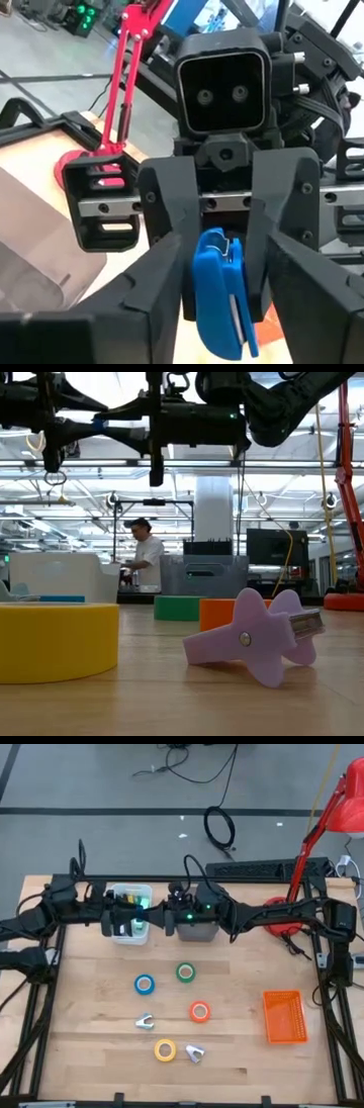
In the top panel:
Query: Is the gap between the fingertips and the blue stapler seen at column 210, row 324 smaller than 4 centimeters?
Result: Yes.
